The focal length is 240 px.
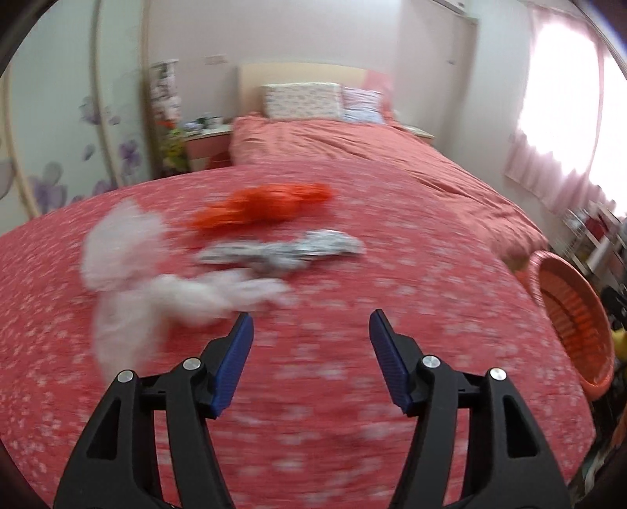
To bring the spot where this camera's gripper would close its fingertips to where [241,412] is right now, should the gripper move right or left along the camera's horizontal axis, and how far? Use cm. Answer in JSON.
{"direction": "left", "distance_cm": 4.3}

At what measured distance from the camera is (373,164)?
42.9 cm

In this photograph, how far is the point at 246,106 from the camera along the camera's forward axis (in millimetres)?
1785

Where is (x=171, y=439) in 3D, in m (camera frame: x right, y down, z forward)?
(-0.036, 0.046, 0.040)

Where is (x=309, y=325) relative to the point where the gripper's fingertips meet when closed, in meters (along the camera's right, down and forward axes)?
(-0.002, 0.017, 0.044)

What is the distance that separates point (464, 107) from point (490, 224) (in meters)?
2.53

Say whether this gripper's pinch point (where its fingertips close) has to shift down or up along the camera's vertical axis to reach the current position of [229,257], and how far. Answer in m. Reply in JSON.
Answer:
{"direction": "up", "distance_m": 0.034}

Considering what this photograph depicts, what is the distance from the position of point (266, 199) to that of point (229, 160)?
1763 millimetres

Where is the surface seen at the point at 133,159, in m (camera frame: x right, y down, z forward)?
(-1.420, -0.770, 1.411)

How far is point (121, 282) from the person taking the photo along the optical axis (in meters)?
0.16

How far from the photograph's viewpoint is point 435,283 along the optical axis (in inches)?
8.38

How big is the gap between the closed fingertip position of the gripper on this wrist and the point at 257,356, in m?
0.06

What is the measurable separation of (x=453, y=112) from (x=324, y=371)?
3.48m

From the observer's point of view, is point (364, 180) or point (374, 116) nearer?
point (364, 180)

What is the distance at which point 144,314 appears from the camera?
0.15 metres

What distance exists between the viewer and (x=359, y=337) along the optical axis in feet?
0.55

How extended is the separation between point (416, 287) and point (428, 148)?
5.948ft

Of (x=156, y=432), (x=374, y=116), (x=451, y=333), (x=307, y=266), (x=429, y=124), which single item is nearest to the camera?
(x=156, y=432)

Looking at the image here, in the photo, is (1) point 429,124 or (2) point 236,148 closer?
(2) point 236,148

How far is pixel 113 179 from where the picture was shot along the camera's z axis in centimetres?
116.0

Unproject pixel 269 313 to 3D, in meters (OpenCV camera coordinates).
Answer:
(-0.033, 0.044, 0.180)

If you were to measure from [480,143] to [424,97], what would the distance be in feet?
2.82

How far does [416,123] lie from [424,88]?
1.582 ft

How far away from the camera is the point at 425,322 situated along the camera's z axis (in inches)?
7.06

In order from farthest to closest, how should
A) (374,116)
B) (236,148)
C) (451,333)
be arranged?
(374,116) > (236,148) > (451,333)

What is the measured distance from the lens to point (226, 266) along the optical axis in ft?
0.70

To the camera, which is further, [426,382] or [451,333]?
[451,333]
